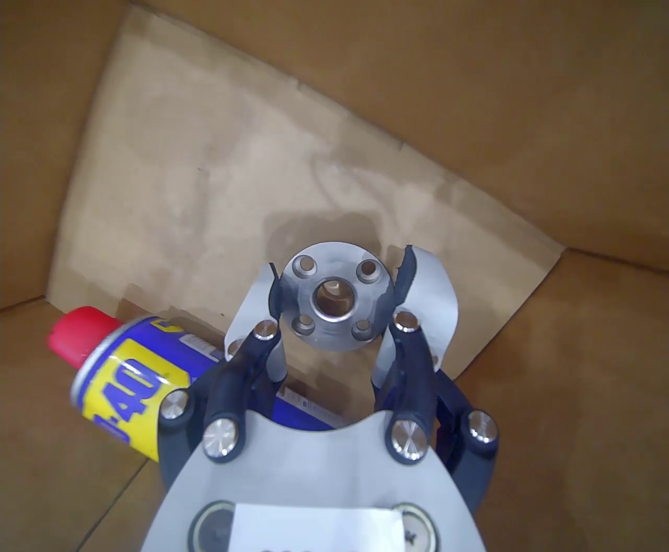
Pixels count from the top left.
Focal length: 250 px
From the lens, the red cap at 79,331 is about 133 millimeters away.
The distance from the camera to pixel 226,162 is 144 millimeters.
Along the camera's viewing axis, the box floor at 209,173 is 146 millimeters out.
